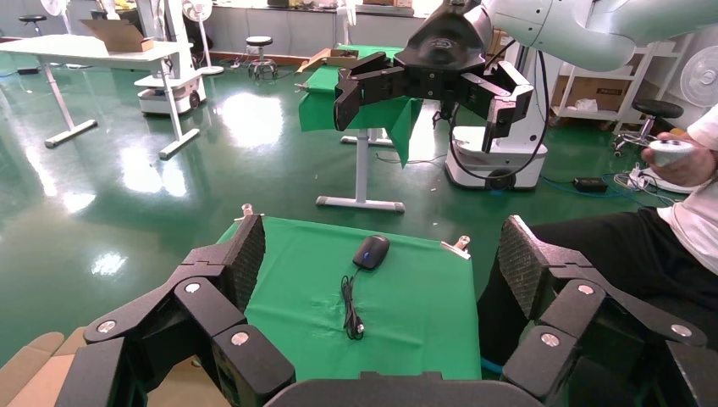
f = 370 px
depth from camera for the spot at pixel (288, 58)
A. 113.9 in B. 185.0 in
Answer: B.
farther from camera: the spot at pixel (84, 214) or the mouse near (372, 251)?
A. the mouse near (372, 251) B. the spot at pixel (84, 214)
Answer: B.
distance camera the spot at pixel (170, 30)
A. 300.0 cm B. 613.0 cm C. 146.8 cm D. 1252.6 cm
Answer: A.
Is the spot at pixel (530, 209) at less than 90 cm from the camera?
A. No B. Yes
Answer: A.
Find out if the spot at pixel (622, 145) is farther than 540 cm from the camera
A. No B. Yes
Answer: A.
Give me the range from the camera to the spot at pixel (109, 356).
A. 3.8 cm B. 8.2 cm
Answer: B.
